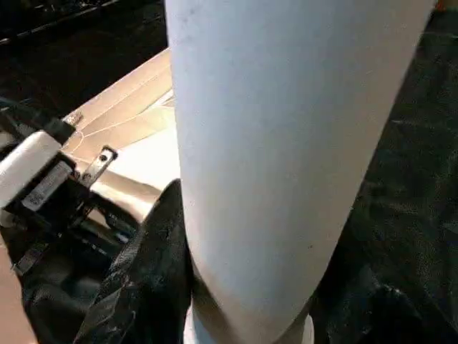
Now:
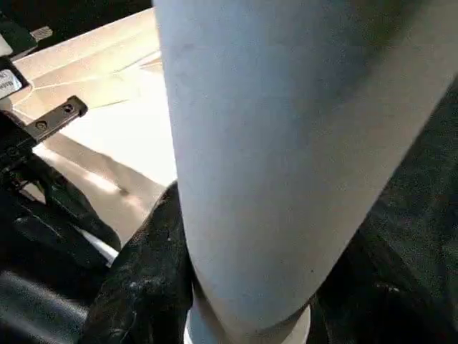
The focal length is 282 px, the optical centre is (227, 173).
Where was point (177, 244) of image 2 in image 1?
on the gripper
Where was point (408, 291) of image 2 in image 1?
on the gripper
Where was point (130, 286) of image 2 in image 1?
on the gripper
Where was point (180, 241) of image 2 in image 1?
on the gripper
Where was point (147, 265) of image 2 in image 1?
on the gripper
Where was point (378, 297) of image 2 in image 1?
on the gripper
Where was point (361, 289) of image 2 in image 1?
on the gripper
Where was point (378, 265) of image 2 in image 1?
on the gripper
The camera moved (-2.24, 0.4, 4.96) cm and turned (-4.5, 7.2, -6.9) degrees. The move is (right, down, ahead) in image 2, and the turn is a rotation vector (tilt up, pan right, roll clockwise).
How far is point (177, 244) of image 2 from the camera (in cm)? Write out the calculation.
Same point in image 1: it moves with the camera, so can't triangulate
Depth ≈ 6.9 cm
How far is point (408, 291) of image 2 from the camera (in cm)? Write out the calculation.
Same point in image 1: it moves with the camera, so can't triangulate
Depth ≈ 5.8 cm
